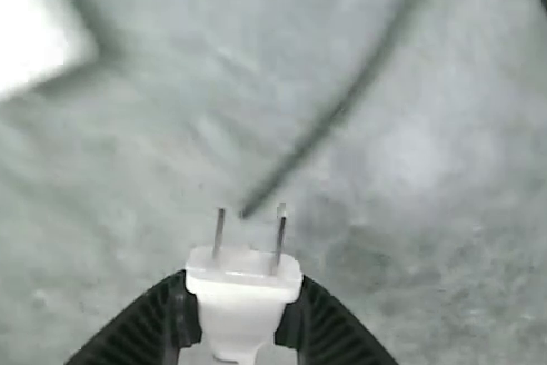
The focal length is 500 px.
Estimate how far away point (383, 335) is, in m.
0.189
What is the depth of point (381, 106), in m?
0.150
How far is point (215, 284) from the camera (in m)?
0.112
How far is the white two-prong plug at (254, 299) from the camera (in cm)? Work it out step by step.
True size ~ 2.4 cm
Edge pixels: (199, 313), (300, 289)
Size in the image = sqrt((300 - 199)**2 + (313 - 289)**2) = 104 px
Distance from the camera = focal length * true size / size in the image = 500 * 2.4 / 104 = 11.5 cm
